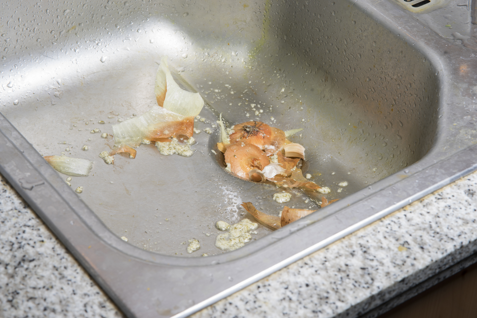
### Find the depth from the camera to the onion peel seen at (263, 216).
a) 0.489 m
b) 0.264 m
a

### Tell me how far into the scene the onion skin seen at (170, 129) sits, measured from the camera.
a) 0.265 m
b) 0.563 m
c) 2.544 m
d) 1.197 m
b

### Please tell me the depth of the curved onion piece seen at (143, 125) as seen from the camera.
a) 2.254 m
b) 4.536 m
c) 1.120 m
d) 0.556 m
d

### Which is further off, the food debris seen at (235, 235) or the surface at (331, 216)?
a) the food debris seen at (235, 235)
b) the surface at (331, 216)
a

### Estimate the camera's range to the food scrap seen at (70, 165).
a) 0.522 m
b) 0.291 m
a

